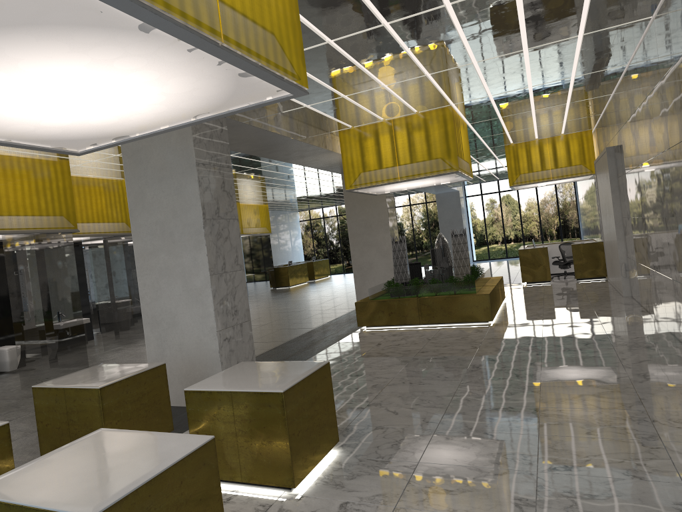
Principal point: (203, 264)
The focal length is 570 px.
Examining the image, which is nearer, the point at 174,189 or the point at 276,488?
the point at 276,488

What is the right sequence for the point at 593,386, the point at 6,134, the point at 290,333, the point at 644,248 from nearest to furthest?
the point at 6,134
the point at 593,386
the point at 644,248
the point at 290,333

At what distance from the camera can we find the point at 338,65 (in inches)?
411

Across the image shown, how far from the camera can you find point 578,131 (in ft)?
73.2

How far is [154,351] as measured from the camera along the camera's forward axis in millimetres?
10789

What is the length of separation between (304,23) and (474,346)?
831cm

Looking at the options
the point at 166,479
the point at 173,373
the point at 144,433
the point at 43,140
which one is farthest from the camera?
the point at 173,373

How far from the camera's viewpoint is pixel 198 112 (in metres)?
5.81

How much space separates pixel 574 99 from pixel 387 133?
5504mm

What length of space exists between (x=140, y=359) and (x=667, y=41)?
13.4m

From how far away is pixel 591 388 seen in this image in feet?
28.4

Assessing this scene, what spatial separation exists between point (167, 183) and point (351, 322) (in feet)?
35.3

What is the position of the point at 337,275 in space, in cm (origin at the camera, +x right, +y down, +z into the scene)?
(1145, 88, 4841)

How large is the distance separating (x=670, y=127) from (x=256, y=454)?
921cm

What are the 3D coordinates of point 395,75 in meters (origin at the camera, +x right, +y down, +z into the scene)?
(3.93, -3.84, 11.53)

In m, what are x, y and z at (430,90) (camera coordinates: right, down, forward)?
(5.27, -4.02, 13.12)

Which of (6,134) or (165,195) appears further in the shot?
(165,195)

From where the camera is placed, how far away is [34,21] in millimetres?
3318

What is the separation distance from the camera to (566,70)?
12789 millimetres

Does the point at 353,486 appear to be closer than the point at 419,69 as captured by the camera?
Yes

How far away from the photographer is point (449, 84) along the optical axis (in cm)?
1279

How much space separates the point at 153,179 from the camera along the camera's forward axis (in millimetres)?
10517

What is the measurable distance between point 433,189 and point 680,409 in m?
31.4
